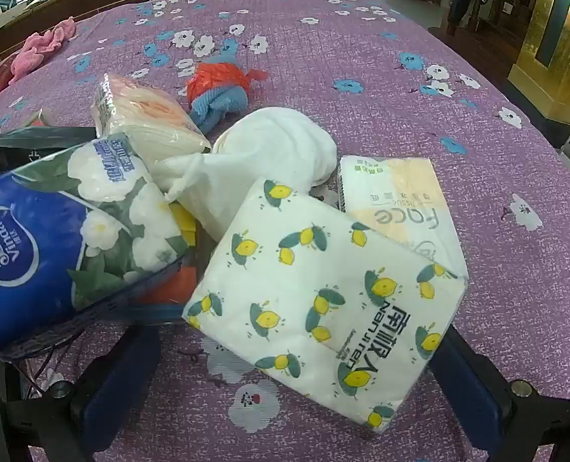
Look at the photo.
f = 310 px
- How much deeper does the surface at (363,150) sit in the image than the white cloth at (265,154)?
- Approximately 42 mm.
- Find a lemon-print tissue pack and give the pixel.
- (321,290)
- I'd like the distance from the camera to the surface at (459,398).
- Approximately 72 mm.
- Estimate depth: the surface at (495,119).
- Approximately 190 mm.
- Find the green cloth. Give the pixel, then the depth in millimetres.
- I can't see the green cloth here.
